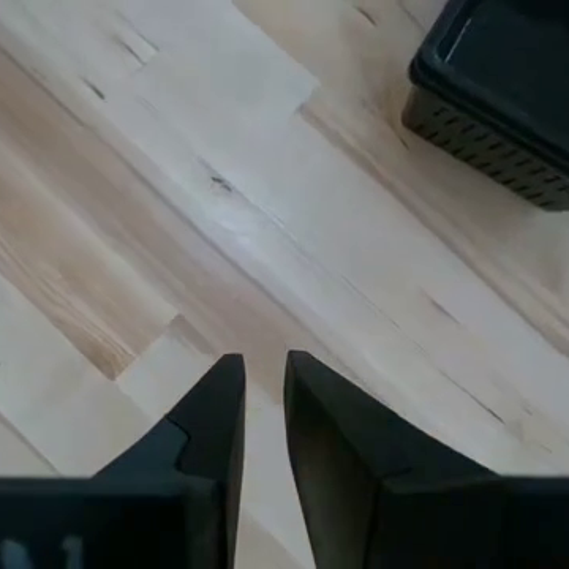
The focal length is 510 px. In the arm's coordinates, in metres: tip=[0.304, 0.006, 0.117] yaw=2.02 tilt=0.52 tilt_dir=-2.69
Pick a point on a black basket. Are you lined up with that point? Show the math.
Black basket: pixel (566, 95)
Going straight down, the gripper lands at: (237, 371)
Error right in the image ≈ 0.171 m
Error up in the image ≈ 0.142 m
Image right, in the arm's axes = (cos(yaw), sin(yaw)) = (cos(2.02), sin(2.02)) = (-0.434, 0.901)
Image up, in the arm's axes = (-sin(yaw), cos(yaw)) = (-0.901, -0.434)
Move = error right * image right + error up * image up = 0.171 * (-0.434, 0.901) + 0.142 * (-0.901, -0.434) = (-0.202, 0.092) m
Goal = tip + move = (0.304, 0.006) + (-0.202, 0.092) = (0.102, 0.098) m
Length of the move = sqrt((-0.202)^2 + 0.092^2) = 0.222 m
Lined up (within 0.02 m)? 0.222 >= 0.02, so no
